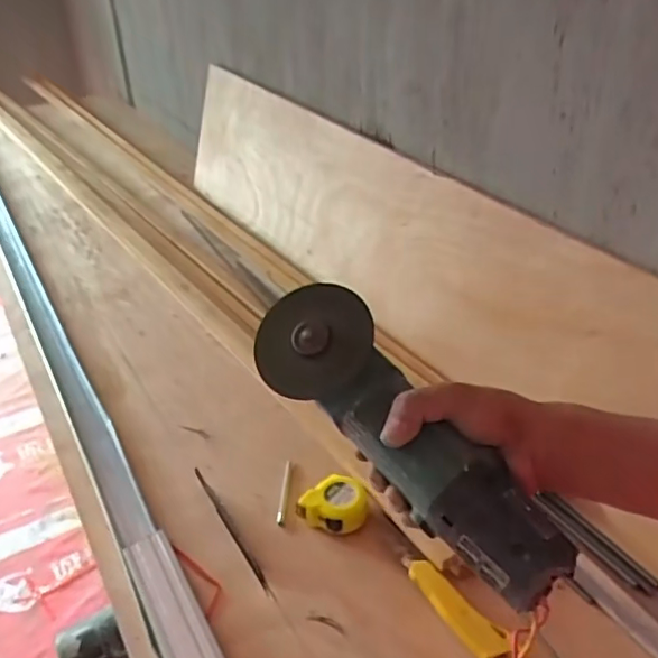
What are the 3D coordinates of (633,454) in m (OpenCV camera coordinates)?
(0.201, 0.083, 0.429)

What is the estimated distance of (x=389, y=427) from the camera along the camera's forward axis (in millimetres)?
454

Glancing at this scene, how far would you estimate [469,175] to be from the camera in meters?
0.971

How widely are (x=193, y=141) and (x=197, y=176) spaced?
47.9 cm

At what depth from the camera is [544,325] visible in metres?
0.840

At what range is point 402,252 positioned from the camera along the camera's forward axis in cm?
108.0

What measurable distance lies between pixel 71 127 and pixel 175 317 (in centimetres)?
147.5

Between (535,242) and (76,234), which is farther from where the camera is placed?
(76,234)

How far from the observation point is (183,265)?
56.39 inches

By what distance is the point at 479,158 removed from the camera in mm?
902

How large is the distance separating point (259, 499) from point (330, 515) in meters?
0.111

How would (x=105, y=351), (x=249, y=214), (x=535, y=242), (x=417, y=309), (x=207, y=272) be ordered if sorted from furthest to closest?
(x=249, y=214), (x=207, y=272), (x=105, y=351), (x=417, y=309), (x=535, y=242)

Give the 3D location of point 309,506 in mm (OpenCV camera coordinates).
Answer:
(-23, 217, 790)

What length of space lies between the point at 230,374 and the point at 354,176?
0.453 m

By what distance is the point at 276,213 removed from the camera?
4.878ft

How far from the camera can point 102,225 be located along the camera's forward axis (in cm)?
163.7

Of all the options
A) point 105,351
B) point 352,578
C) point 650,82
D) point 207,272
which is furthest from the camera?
point 207,272

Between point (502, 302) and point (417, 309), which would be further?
point (417, 309)

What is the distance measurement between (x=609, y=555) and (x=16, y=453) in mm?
2074

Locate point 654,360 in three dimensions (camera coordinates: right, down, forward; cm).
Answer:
(34.1, 3.3, 68.5)

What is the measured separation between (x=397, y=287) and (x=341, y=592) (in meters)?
0.517

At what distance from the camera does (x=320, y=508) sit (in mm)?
789

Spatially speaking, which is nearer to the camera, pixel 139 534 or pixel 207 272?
pixel 139 534
